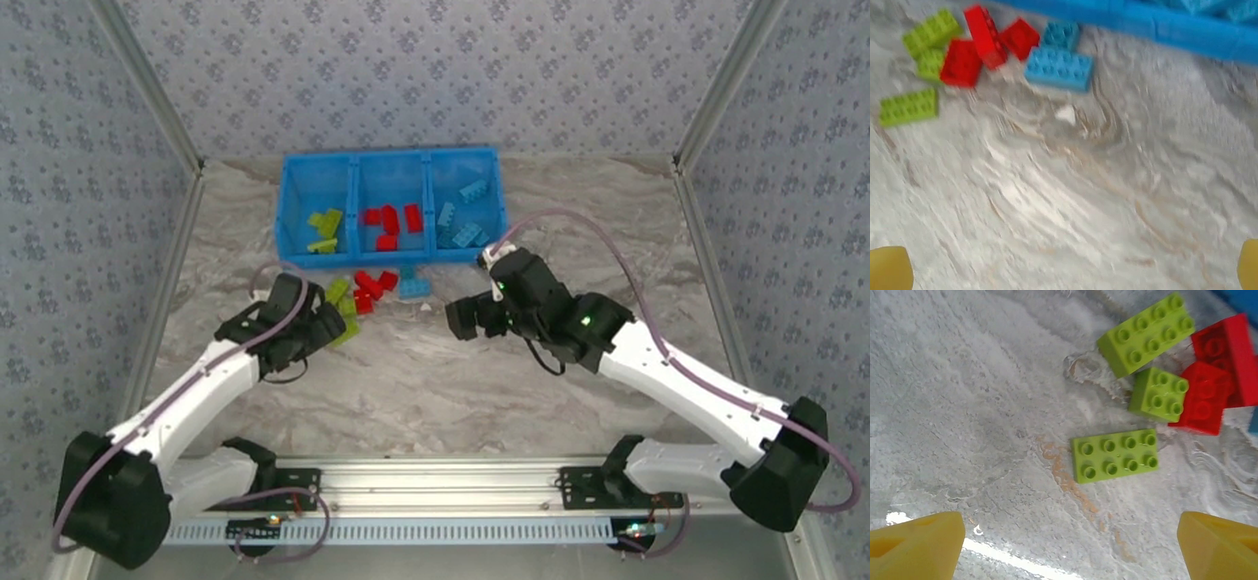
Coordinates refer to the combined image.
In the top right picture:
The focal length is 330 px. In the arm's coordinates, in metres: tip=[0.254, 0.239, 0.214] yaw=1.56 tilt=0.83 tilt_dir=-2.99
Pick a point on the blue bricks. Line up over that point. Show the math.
Blue bricks: pixel (1059, 68)
Spot straight below the gripper: (1117, 261)
Error right in the picture ≈ -0.043 m
Error up in the picture ≈ 0.175 m
Picture right, in the arm's axes = (cos(yaw), sin(yaw)) = (cos(1.56), sin(1.56)) = (0.011, 1.000)
Picture up, in the arm's axes = (-sin(yaw), cos(yaw)) = (-1.000, 0.011)
Move = error right × picture right + error up × picture up = -0.043 × (0.011, 1.000) + 0.175 × (-1.000, 0.011) = (-0.175, -0.041) m
New position = tip + move = (0.254, 0.239) + (-0.175, -0.041) = (0.079, 0.198) m
Length of the move = √((-0.175)² + (-0.041)²) = 0.180 m
Lined up before the move (within 0.02 m)? 0.180 ≥ 0.02, so no
